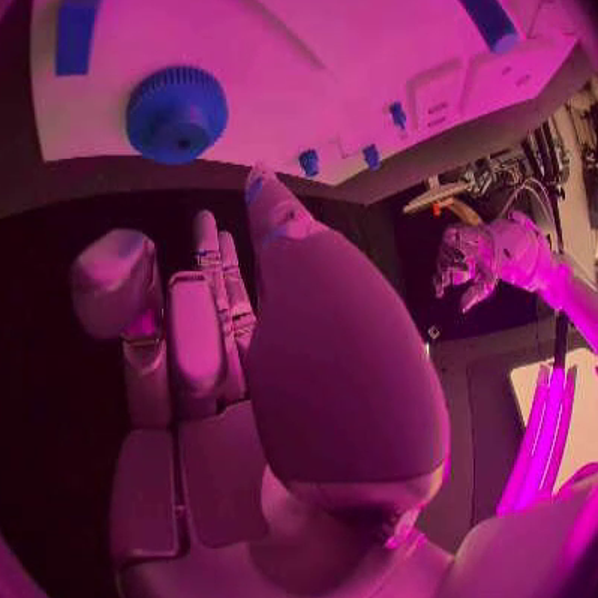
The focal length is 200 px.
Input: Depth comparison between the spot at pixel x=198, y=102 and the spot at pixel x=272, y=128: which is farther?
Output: spot at pixel x=272, y=128
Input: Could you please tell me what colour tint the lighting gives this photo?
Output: A strong pink-magenta tint
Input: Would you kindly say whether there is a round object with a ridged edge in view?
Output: Yes, there is.
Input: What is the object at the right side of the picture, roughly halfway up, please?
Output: A robotic hand
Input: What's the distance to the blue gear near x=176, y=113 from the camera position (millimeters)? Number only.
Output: 71
